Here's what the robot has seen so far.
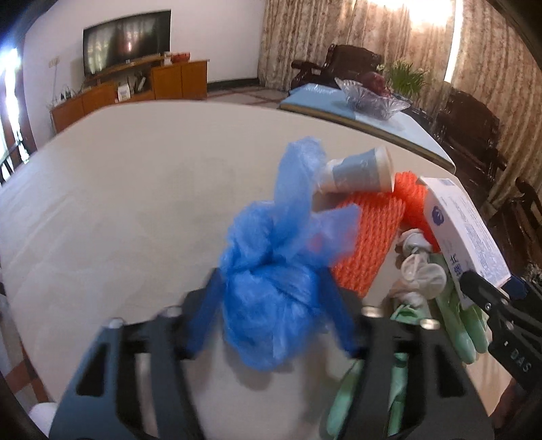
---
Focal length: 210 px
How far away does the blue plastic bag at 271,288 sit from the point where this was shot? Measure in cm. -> 10.0 cm
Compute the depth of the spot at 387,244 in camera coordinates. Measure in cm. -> 15.8 cm
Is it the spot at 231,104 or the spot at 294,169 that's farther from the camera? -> The spot at 231,104
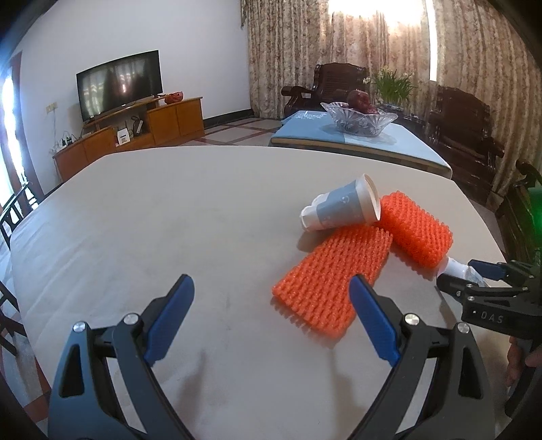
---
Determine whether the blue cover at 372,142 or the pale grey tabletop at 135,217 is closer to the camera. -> The pale grey tabletop
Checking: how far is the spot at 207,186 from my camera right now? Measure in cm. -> 34.1 cm
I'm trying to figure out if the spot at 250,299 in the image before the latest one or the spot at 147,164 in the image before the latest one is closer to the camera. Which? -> The spot at 250,299 in the image before the latest one
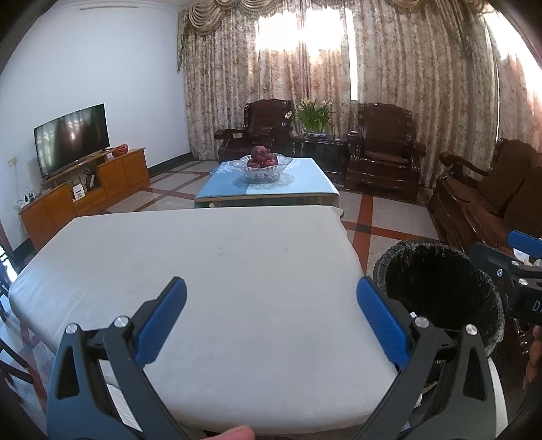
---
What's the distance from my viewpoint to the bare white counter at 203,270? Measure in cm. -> 43.5 cm
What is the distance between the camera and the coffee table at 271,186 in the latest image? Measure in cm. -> 85.9 cm
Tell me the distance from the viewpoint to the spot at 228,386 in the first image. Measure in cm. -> 9.5 cm
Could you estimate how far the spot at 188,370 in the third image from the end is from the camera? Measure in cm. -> 9.8 cm
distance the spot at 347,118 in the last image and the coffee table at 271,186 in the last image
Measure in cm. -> 226.5 cm
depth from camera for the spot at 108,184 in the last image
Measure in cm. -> 212.2 cm
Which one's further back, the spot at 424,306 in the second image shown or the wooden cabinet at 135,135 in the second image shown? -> The wooden cabinet at 135,135 in the second image shown
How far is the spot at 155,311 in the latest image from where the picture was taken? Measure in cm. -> 7.6 cm
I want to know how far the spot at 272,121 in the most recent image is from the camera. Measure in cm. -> 269.7 cm
